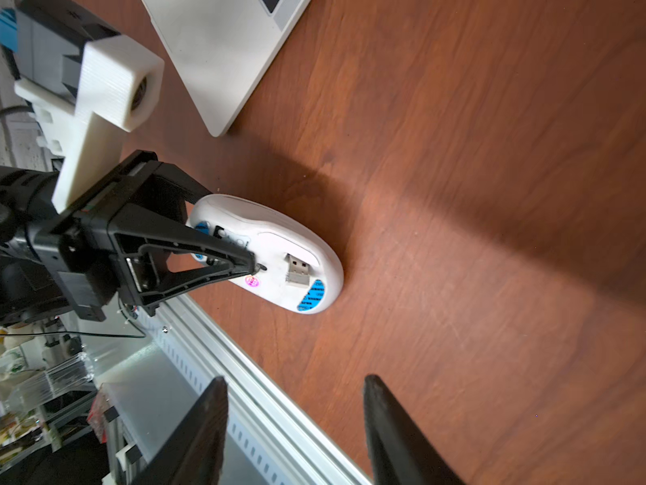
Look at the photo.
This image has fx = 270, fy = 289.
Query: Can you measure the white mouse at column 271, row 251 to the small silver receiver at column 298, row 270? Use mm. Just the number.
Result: 20
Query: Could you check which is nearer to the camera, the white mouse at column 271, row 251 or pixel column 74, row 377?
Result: white mouse at column 271, row 251
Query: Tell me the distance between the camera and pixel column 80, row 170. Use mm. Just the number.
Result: 127
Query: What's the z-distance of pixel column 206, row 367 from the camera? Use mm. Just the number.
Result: 326
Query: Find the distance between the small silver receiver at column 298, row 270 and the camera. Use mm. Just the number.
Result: 169
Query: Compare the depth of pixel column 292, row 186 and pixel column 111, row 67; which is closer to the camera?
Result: pixel column 111, row 67
